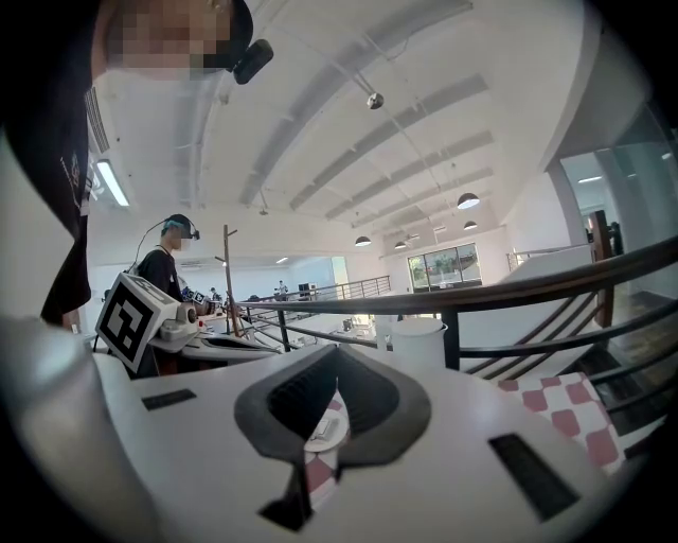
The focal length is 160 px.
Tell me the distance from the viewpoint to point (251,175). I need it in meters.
It's about 2.93 m away.
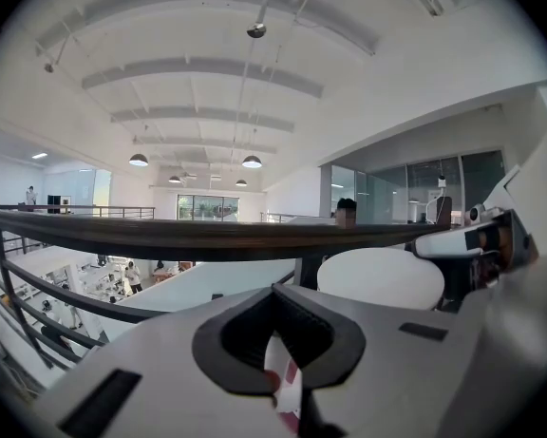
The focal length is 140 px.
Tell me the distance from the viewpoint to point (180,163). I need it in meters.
It's about 5.11 m away.
